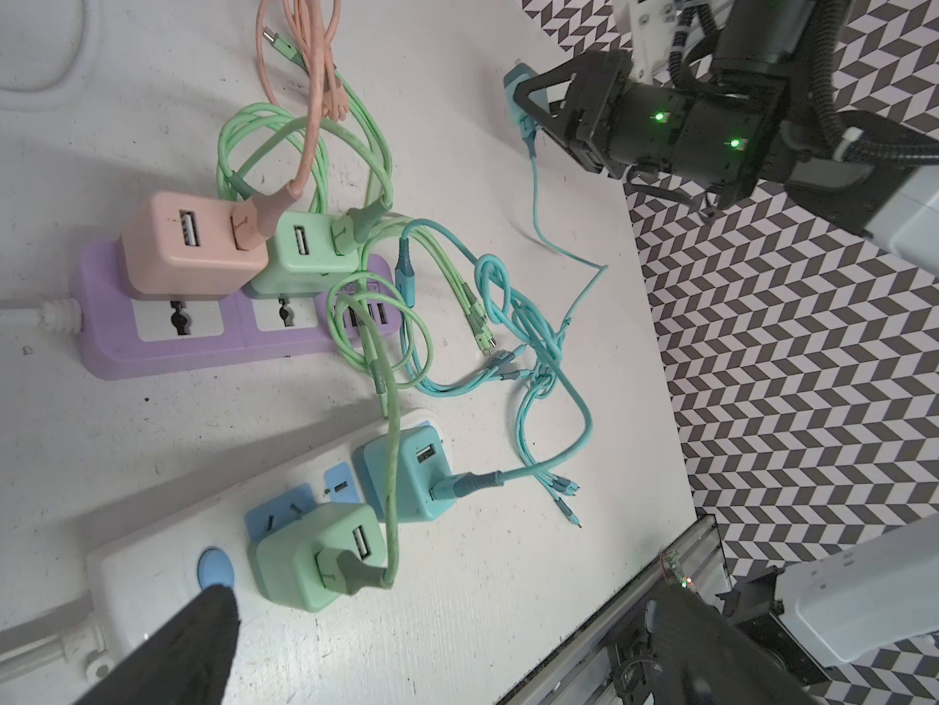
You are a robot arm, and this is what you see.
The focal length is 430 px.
**Does the white power strip located at (141,574) come after or before the image centre in a left-to-right scan?**
before

**Ignoring the half of the frame that the white power strip located at (141,574) is missing from, which half remains to look at, left or right?**
left

**Which of the plug located at (185,260) or the white power strip located at (141,574) leaves more empty space between itself and the bottom of the image?**
the plug

